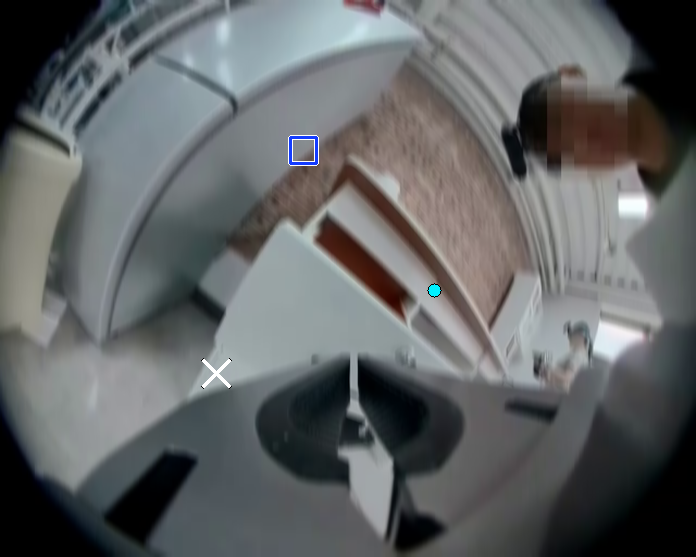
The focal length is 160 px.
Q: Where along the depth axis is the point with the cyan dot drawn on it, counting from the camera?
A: 41.6 centimeters
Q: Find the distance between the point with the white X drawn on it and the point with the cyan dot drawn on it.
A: 57.6 centimeters
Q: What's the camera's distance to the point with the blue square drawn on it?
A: 61.3 centimeters
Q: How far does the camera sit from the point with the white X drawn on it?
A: 27.9 centimeters
